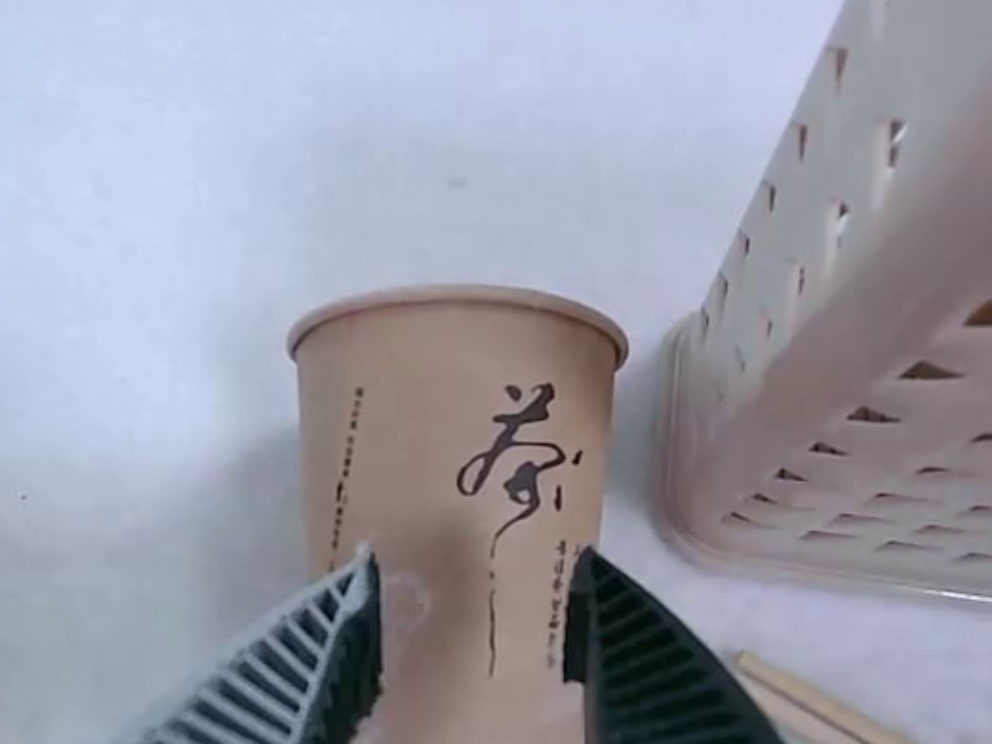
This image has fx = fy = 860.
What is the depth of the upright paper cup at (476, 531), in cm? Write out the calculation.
Physical size ≈ 5.1 cm
Edge pixels: (307, 531), (598, 531)
Size in pixels = 598 - 307 = 291 px
Distance = focal length · physical size / size in pixels = 860 · 5.1 / 291 = 15.1 cm
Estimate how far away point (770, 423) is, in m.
0.146
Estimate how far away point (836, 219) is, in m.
0.114
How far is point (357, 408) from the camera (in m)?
0.147
